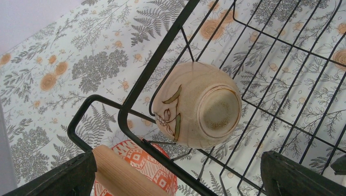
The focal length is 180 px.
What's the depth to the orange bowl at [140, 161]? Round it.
That's 28 centimeters.
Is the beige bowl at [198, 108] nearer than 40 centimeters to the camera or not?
Yes
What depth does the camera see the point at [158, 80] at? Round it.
Maybe 33 centimeters.
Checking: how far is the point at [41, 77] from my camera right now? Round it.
Around 39 centimeters.
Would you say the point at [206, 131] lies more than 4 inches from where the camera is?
Yes
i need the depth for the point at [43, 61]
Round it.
The depth is 40 centimeters.
